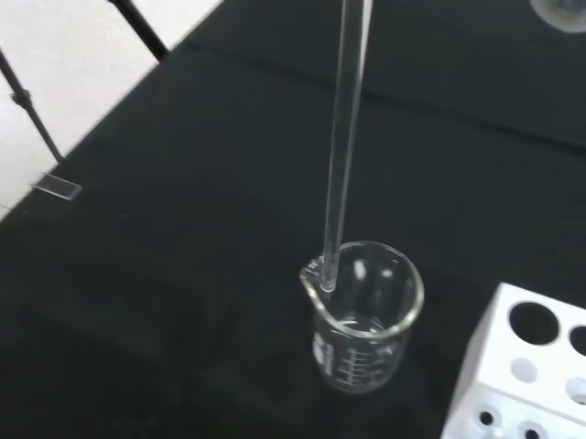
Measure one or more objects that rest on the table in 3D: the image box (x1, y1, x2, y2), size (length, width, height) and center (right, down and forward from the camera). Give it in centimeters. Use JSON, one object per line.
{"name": "clear glass beaker", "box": [300, 241, 424, 393], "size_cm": [6.7, 6.5, 9.7], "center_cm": [4.5, 7.2, 38.0]}

